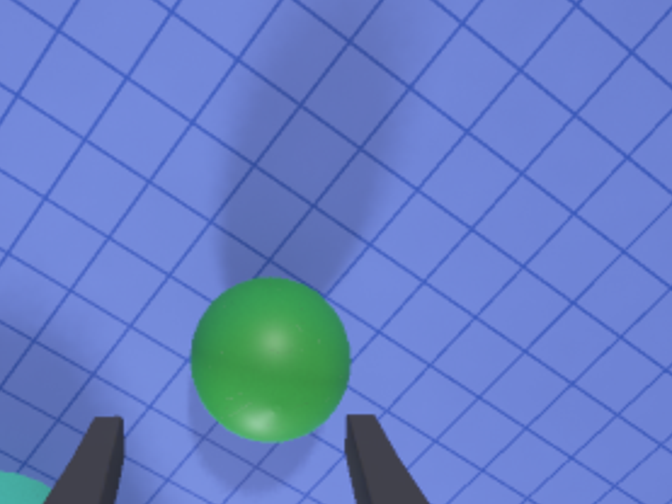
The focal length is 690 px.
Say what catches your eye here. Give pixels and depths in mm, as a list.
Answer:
- ball (270, 359): 154 mm

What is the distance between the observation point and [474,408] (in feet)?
0.71

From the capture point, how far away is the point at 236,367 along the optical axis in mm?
155

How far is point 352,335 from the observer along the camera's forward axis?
19.9cm

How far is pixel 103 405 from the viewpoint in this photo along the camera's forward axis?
196 millimetres

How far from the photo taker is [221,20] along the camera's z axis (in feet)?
0.51

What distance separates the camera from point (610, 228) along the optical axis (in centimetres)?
19.6

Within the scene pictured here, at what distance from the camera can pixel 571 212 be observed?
192mm

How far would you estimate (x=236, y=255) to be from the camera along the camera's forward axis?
0.18m
